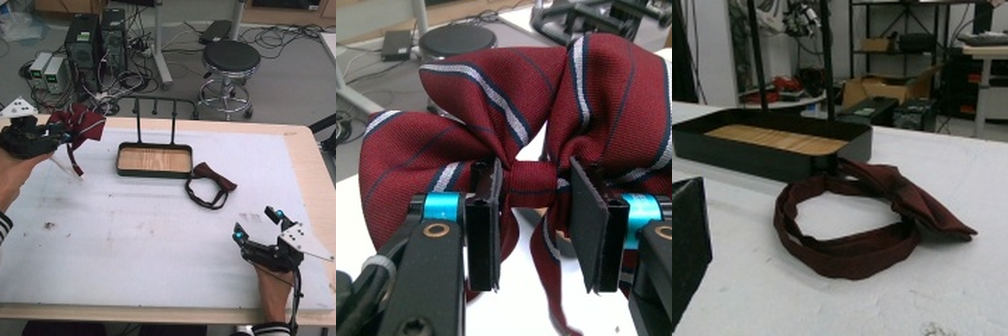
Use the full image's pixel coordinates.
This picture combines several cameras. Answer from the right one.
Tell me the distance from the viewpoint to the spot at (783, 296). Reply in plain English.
I'd say 19.4 centimeters.
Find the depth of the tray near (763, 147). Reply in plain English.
32.3 centimeters, roughly.
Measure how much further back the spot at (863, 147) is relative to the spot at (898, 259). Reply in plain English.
Roughly 12.9 centimeters.
